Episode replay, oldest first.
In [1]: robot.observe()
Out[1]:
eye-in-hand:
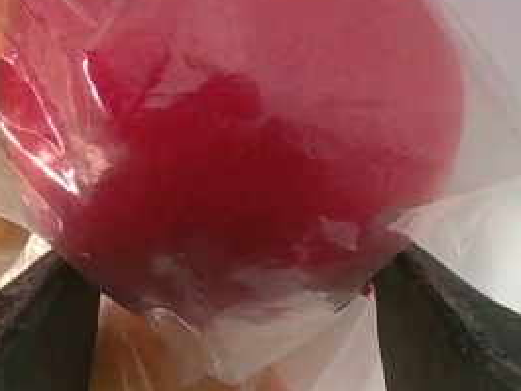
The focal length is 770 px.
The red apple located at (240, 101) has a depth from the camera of 4.3 in.
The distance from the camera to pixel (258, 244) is 4.6 in.
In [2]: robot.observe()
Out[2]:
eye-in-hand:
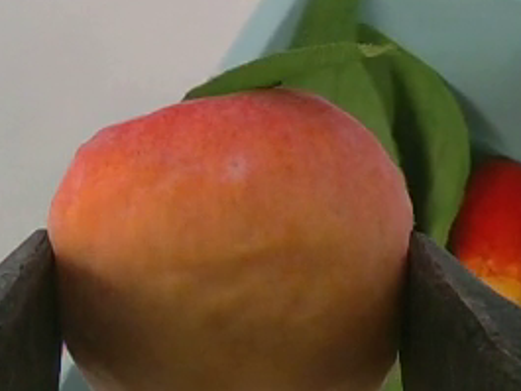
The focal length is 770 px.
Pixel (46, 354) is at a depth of 4.7 in.
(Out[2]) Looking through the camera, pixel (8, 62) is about 17.1 in away.
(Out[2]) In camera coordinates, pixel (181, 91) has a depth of 16.9 in.
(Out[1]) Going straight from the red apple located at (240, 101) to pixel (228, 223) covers 0.7 in.
